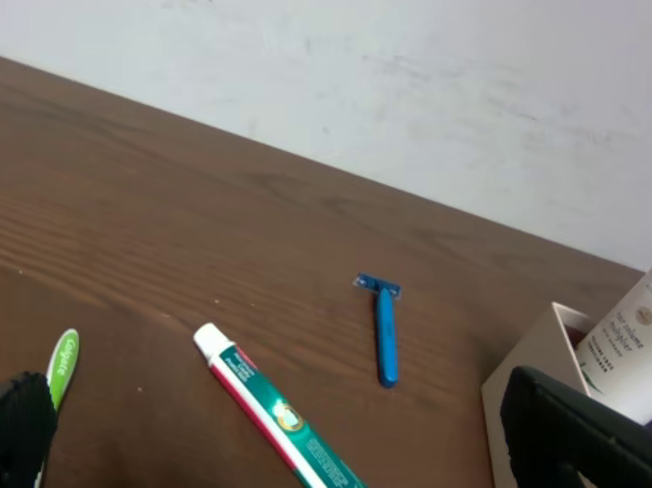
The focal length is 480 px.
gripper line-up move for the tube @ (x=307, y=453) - Right: 0.022 metres, down: 0.149 metres
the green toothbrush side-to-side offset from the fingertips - Left: 0.112 metres
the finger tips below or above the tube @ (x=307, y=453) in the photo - Above
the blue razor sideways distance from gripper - Right: 0.098 metres
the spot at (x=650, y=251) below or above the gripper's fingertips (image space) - Above
